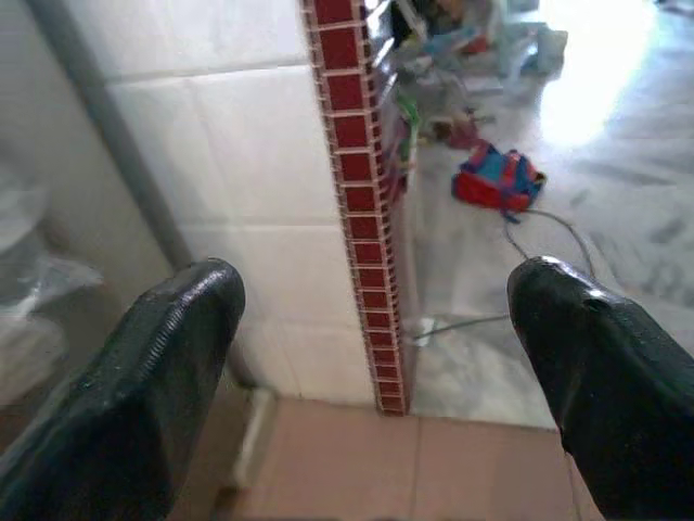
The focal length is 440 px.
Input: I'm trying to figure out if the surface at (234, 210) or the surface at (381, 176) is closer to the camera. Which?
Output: The surface at (381, 176).
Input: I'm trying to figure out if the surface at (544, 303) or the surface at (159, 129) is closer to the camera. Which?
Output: The surface at (544, 303).
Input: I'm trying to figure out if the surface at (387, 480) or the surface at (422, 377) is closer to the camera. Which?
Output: The surface at (387, 480).
